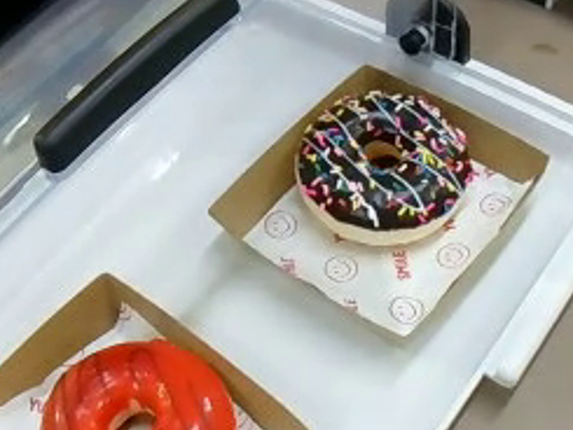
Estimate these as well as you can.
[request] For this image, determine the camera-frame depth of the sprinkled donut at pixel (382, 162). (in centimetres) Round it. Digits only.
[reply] 45
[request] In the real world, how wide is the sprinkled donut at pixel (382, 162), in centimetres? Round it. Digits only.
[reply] 9
